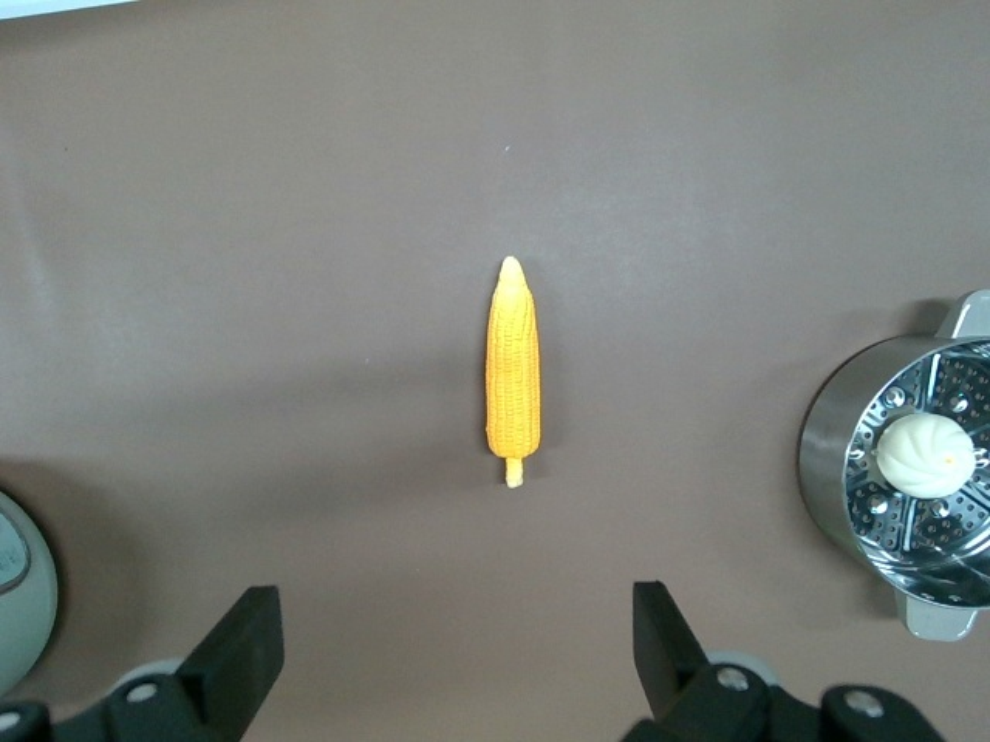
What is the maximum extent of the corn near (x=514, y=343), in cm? around 20.7 cm
